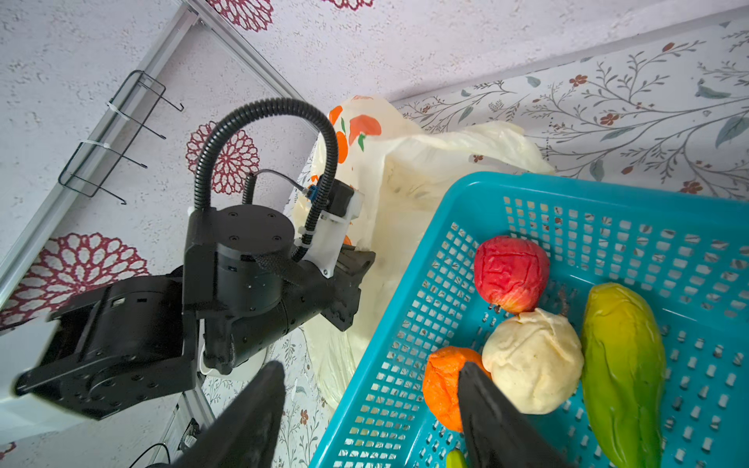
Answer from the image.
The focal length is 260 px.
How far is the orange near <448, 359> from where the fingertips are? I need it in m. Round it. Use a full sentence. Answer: The Euclidean distance from the gripper fingertips to the orange near <448, 359> is 0.19 metres.
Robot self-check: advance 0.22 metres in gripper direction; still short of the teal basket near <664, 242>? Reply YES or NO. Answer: NO.
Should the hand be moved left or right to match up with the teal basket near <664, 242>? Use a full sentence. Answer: Aligning the TCP with the teal basket near <664, 242> requires a shift to the right.
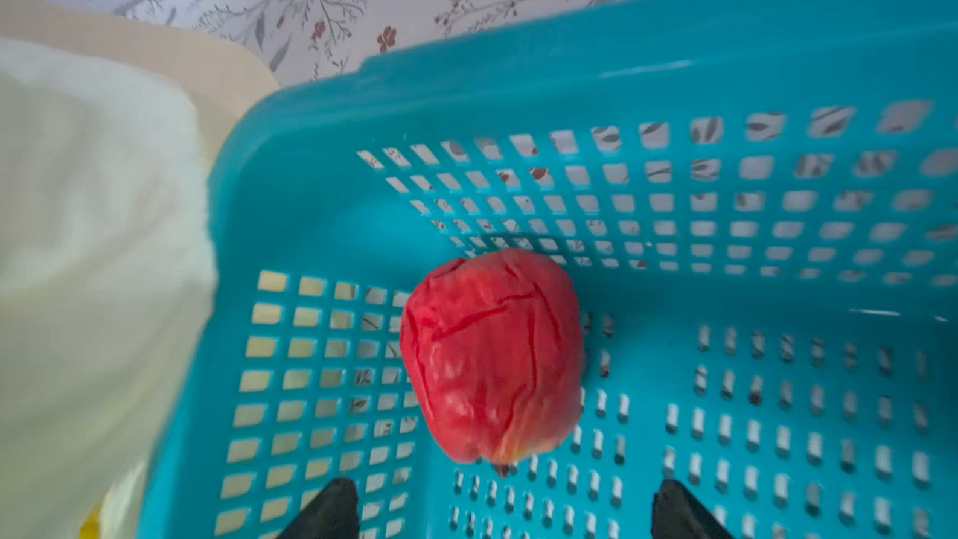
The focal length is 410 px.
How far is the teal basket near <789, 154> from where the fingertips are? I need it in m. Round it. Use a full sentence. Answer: The Euclidean distance from the gripper fingertips to the teal basket near <789, 154> is 0.10 metres.
